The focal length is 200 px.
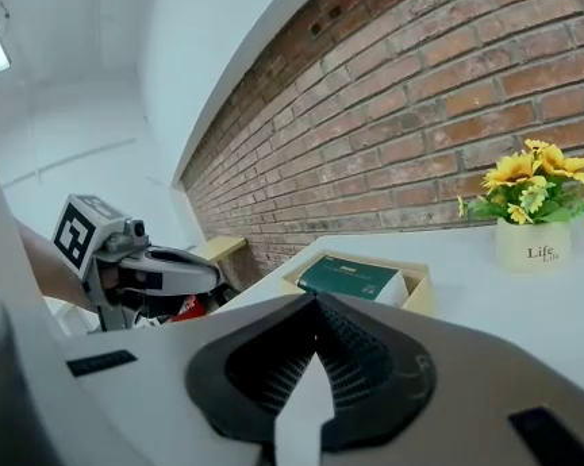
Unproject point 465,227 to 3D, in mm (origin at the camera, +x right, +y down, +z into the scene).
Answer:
(395, 2, 377)

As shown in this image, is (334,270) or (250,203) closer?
(334,270)

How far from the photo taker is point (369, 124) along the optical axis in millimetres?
441

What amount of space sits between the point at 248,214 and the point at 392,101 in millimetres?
964

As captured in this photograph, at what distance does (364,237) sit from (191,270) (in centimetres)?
50.5

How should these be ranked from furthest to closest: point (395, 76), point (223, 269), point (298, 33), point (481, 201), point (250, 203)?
point (223, 269) > point (250, 203) > point (298, 33) > point (395, 76) > point (481, 201)

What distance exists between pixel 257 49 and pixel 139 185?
2.30 m

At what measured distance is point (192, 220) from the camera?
2.40 m

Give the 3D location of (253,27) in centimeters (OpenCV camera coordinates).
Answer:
(-12.4, -54.7, 39.0)

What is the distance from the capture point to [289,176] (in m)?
0.76

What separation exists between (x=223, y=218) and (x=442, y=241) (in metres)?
1.46

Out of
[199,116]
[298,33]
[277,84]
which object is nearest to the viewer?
[298,33]

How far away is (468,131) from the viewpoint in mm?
285

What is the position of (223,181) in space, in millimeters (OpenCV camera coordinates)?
(-441, -317, 1263)

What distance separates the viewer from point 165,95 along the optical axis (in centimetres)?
117.7

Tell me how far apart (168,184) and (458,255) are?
2635mm

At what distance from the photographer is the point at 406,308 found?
20.6 centimetres

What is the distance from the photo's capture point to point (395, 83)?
342 millimetres

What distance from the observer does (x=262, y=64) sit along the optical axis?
1.953ft

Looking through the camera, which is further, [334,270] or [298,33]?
[298,33]

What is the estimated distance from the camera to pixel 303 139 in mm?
627

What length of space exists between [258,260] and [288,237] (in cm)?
47.8

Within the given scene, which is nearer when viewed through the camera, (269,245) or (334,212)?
(334,212)
